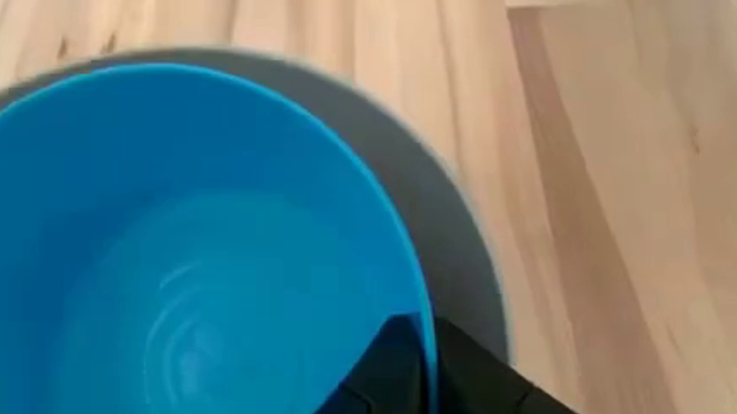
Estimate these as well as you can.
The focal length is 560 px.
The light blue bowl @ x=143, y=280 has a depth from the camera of 136mm.
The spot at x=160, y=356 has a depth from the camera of 132mm.
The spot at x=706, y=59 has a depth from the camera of 220mm.
